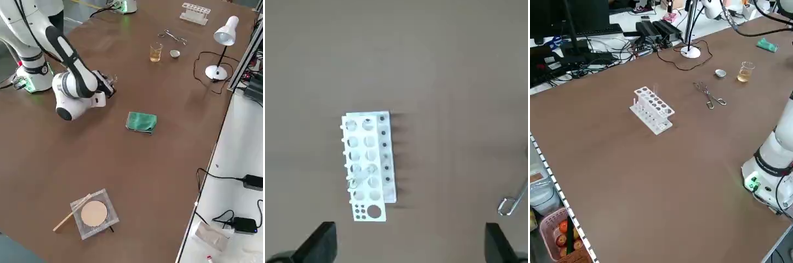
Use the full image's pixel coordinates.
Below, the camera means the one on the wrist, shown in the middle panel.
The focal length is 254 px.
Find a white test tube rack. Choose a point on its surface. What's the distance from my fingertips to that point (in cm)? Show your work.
Where the fingertips would meet: pixel (412, 226), depth: about 15.6 cm
White test tube rack: pixel (367, 165), depth: about 50.3 cm
Ahead = object depth - fingertip depth = 50.3 - 15.6 = 34.7 cm
Right of the fingertips: about -10.7 cm
Down from the fingertips: about -0.8 cm
Distance = sqrt(ahead^2 + right^2 + down^2) = sqrt(34.7^2 + (-10.7)^2 + (-0.8)^2) = 36.3 cm
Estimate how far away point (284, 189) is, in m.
0.649
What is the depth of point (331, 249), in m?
0.137
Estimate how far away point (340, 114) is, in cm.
58.7
